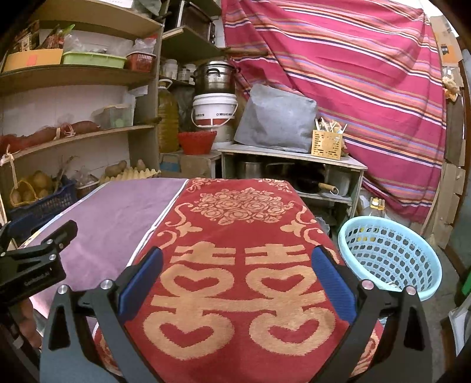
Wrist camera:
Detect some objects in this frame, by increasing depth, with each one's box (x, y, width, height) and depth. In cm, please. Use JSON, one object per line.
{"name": "red patterned towel", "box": [126, 179, 222, 204], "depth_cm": 19.4}
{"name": "purple cloth", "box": [28, 178, 158, 139], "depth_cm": 33.7}
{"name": "yellow plastic basket", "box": [311, 130, 32, 30], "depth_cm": 77.0}
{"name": "plastic oil jug", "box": [362, 197, 23, 21], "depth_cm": 86.8}
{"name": "gray fabric cover", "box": [234, 84, 83, 69], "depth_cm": 88.7}
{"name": "stainless steel pot", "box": [193, 61, 43, 34], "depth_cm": 95.2}
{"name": "plastic oil jug", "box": [157, 79, 22, 74], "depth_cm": 99.5}
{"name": "stainless steel pot", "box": [237, 161, 25, 18], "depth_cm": 103.0}
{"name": "white plastic bucket", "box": [191, 93, 47, 36], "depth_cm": 103.6}

